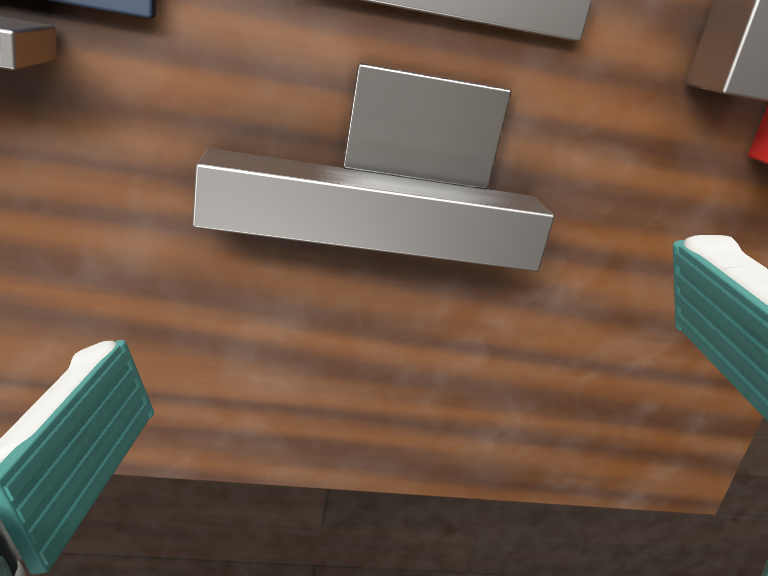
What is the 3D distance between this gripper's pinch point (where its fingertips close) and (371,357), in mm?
271

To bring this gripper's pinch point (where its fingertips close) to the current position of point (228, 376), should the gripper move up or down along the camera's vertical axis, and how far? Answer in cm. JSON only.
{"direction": "down", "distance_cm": 4.8}

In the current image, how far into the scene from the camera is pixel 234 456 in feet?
1.519

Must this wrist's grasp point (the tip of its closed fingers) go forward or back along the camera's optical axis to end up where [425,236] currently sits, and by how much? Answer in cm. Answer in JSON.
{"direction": "forward", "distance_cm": 19.0}

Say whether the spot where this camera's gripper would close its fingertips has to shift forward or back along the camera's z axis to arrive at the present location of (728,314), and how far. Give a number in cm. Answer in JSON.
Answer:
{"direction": "back", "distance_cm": 3.6}

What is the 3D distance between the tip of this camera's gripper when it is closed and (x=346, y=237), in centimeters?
19.2

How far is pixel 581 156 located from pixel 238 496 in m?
1.242

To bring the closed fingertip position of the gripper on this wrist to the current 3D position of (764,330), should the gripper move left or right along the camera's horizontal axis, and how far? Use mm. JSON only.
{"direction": "right", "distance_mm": 69}

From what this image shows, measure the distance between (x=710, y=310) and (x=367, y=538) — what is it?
1.490 metres

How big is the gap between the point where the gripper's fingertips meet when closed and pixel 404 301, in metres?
0.253

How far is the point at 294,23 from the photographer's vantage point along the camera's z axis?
34.9cm

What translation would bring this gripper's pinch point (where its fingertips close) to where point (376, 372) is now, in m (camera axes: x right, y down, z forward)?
(-0.008, 0.047, 0.274)

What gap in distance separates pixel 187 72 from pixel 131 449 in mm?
262

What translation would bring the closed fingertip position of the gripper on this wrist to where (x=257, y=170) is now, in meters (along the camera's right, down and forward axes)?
(-0.070, -0.074, 0.169)

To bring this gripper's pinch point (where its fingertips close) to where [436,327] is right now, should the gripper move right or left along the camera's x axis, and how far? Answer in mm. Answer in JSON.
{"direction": "right", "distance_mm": 32}

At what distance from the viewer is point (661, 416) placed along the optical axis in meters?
0.486

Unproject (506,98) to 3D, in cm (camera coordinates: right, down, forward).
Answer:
(7.0, -10.9, 36.9)

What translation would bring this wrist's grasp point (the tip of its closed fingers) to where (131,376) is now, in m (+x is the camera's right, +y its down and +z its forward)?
(-0.071, 0.012, 0.001)

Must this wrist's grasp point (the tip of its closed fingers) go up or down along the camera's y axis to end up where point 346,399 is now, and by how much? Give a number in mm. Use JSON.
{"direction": "down", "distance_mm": 67}

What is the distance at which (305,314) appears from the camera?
42.2cm
